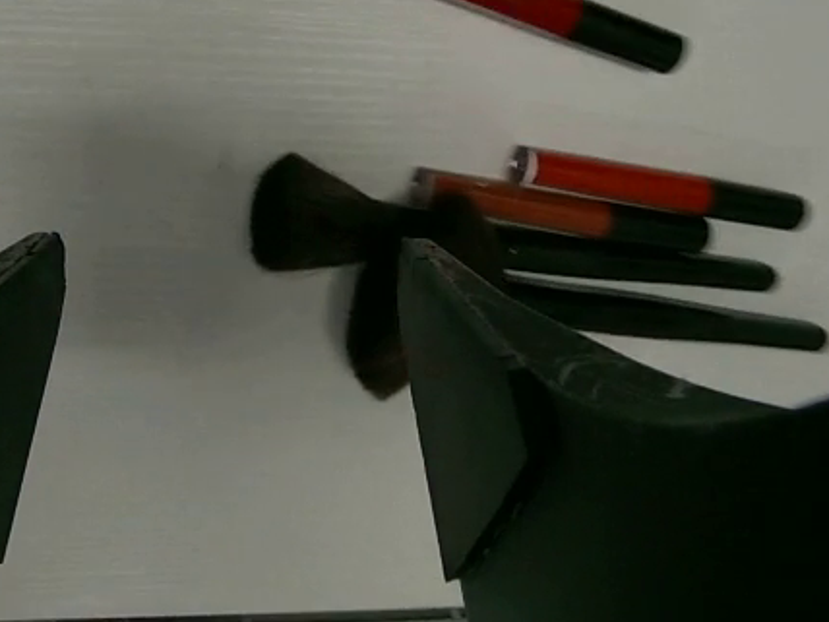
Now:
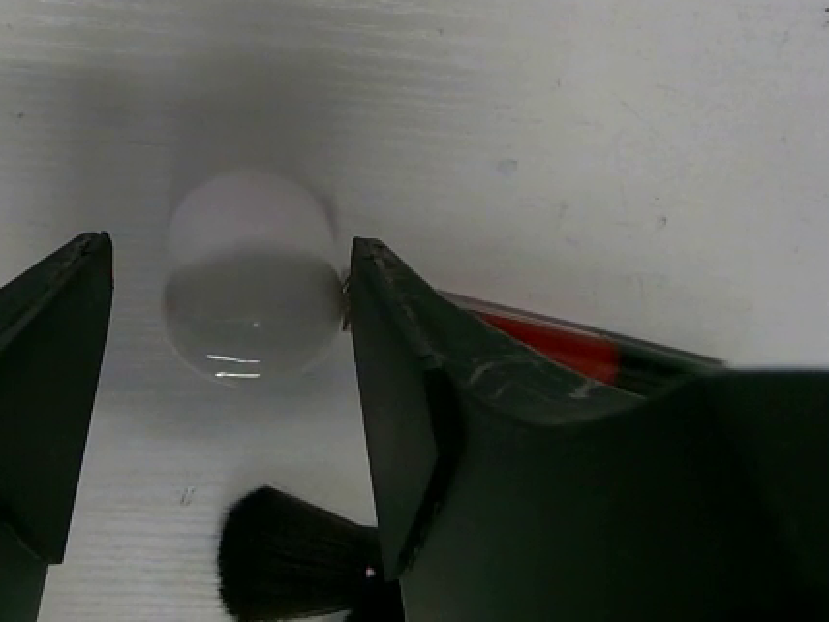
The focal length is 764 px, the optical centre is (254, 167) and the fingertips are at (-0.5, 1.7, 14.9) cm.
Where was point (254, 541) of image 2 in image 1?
[282, 189]
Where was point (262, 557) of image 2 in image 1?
[289, 198]
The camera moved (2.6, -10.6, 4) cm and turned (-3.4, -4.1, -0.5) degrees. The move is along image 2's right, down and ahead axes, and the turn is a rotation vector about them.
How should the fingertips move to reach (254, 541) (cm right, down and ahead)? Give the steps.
In image 1: (282, 189)
Lens distortion: small
With the camera's turn undone = (282, 189) rotated by (3.4, 4.1, 0.5) degrees = (337, 144)
Shift in y = 144 - 541 = -397 px
Pixels from centre = 144 - 167 = -23 px
Depth = (focal length · move down - pixels from centre · move ahead) / shift = (764 · (-10.6) - (-23) · 4) / (-397) = (-8098.4 - (-92)) / (-397) = -8006.4 / (-397) = 20.2 cm
Right of the camera = (x - centre x) · depth / focal length = (254 - 254) · 20.2 / 764 = 0.0 cm
Down from the camera = (y - centre y) · depth / focal length = (541 - 167) · 20.2 / 764 = 9.9 cm
Offset = (right, down, depth) - fingertips = (0.0, 9.9, 20.2) - (-0.5, 1.7, 14.9) = (0.5, 8.2, 5.3) cm
Between the fingers? no
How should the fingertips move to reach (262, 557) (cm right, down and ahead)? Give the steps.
In image 1: (289, 198)
Lens distortion: small
With the camera's turn undone = (289, 198) rotated by (3.4, 4.1, 0.5) degrees = (344, 153)
Shift in y = 153 - 557 = -404 px
Pixels from centre = 153 - 167 = -14 px
Depth = (focal length · move down - pixels from centre · move ahead) / shift = (764 · (-10.6) - (-14) · 4) / (-404) = (-8098.4 - (-56)) / (-404) = -8042.4 / (-404) = 19.9 cm
Right of the camera = (x - centre x) · depth / focal length = (262 - 254) · 19.9 / 764 = 0.2 cm
Down from the camera = (y - centre y) · depth / focal length = (557 - 167) · 19.9 / 764 = 10.2 cm
Offset = (right, down, depth) - fingertips = (0.2, 10.2, 19.9) - (-0.5, 1.7, 14.9) = (0.7, 8.5, 5.0) cm
Between the fingers? no
